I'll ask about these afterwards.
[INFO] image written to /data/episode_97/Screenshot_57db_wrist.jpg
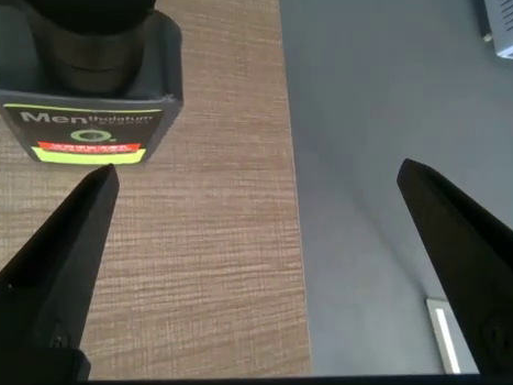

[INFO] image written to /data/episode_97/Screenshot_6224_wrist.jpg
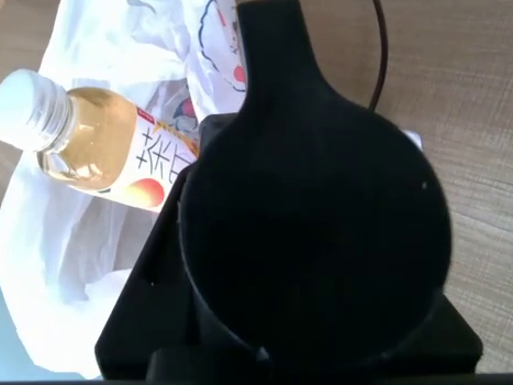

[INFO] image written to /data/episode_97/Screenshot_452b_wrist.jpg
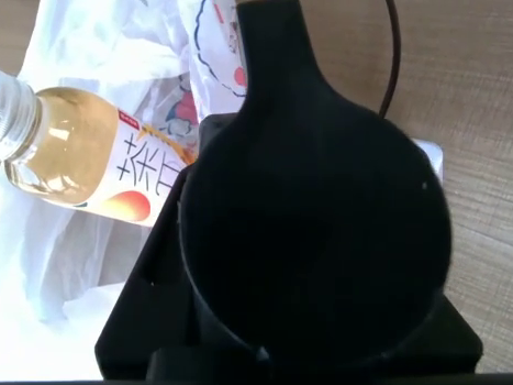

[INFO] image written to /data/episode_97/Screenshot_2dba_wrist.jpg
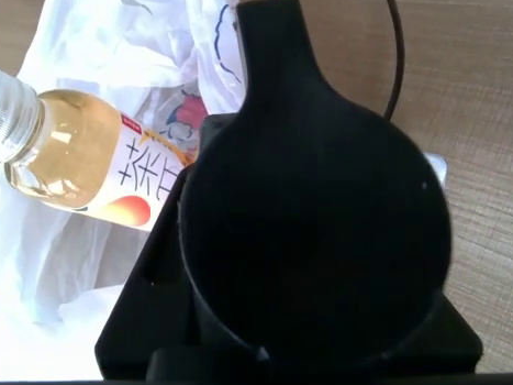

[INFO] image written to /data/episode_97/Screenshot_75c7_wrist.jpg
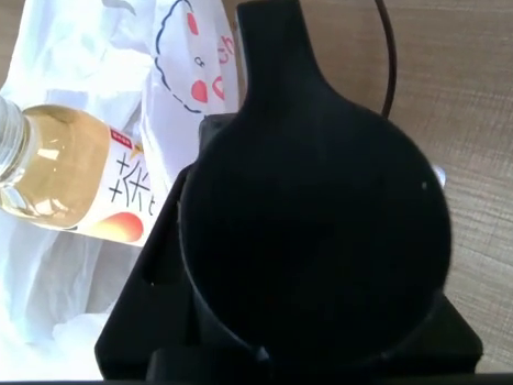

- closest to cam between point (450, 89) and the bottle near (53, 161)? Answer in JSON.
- {"value": "bottle near (53, 161)"}
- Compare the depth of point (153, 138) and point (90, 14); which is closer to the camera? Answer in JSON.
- {"value": "point (153, 138)"}
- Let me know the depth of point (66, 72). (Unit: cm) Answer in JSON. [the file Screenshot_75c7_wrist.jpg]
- {"value_cm": 27.8}
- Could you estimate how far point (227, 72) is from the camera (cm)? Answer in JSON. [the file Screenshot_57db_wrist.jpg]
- {"value_cm": 26.1}
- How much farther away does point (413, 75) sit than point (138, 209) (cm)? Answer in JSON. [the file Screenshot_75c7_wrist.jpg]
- {"value_cm": 6.4}
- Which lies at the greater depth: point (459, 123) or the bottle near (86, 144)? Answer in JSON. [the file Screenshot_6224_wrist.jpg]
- {"value": "point (459, 123)"}
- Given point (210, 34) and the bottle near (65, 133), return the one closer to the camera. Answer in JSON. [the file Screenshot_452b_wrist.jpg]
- {"value": "bottle near (65, 133)"}
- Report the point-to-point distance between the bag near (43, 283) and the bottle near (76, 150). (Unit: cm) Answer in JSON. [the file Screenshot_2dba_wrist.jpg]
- {"value_cm": 20.9}
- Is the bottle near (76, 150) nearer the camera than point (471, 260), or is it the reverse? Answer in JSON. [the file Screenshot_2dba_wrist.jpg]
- {"value": "bottle near (76, 150)"}
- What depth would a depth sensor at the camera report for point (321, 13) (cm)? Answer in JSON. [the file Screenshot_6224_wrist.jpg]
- {"value_cm": 33.3}
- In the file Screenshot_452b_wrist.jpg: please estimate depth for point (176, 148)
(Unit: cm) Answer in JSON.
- {"value_cm": 23.4}
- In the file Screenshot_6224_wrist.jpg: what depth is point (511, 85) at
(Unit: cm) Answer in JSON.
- {"value_cm": 25.8}
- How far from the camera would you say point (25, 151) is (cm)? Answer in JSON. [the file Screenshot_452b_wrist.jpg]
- {"value_cm": 16.2}
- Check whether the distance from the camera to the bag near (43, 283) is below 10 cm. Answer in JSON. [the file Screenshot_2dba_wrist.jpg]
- {"value": false}
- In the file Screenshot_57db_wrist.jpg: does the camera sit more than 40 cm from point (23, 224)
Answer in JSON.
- {"value": false}
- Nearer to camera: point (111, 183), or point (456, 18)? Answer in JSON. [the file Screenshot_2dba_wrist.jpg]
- {"value": "point (111, 183)"}
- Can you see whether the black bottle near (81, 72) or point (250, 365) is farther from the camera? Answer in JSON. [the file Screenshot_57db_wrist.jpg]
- {"value": "point (250, 365)"}
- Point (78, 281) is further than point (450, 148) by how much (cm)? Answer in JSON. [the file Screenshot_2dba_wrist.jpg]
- {"value_cm": 6.7}
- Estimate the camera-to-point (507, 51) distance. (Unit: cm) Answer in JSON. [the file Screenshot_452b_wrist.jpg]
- {"value_cm": 24.5}
